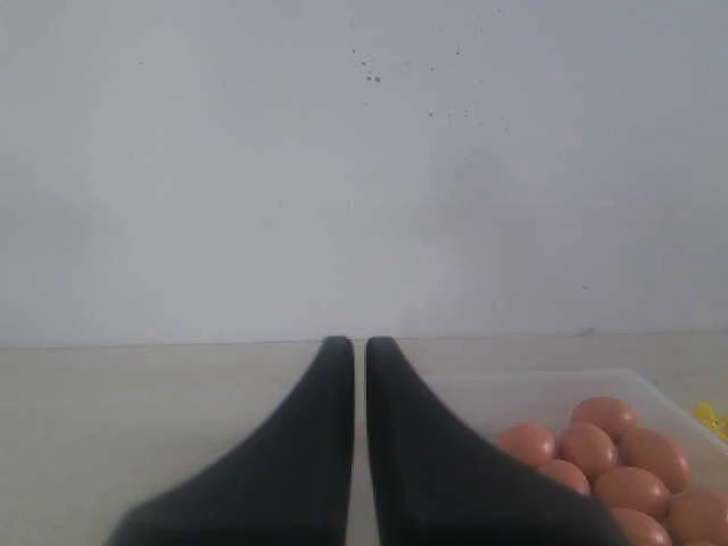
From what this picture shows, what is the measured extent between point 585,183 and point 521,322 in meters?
0.191

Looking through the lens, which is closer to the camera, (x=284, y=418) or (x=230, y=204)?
(x=284, y=418)

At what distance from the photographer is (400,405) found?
8.3 cm

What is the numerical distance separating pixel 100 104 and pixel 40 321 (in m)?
0.276

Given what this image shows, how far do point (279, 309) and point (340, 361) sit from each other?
0.602m

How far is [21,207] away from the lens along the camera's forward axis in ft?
2.086

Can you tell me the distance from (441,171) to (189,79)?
29.1 centimetres

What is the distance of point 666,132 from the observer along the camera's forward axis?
64.2cm

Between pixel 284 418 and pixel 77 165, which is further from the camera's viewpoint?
pixel 77 165

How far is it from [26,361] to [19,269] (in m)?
0.107

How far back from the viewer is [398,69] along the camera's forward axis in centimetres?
59.5

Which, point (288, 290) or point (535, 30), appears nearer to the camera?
point (535, 30)

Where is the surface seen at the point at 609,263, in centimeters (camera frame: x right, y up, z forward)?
(30.4, -1.9, 69.4)

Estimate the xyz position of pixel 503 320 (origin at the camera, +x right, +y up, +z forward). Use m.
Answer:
(0.180, -0.092, 0.715)

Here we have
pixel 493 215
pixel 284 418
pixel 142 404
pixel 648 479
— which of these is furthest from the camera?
pixel 493 215

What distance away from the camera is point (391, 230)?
659mm

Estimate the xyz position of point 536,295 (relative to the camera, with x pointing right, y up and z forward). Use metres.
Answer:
(0.218, -0.059, 0.703)

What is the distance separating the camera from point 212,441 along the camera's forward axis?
1.613ft

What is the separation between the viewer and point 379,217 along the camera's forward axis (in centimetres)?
65.3

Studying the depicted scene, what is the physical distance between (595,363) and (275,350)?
14.77 inches

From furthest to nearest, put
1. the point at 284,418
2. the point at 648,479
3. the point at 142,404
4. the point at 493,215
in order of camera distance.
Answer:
1. the point at 493,215
2. the point at 142,404
3. the point at 648,479
4. the point at 284,418

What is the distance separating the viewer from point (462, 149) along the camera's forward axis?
0.628 meters

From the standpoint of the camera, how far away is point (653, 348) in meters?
0.685
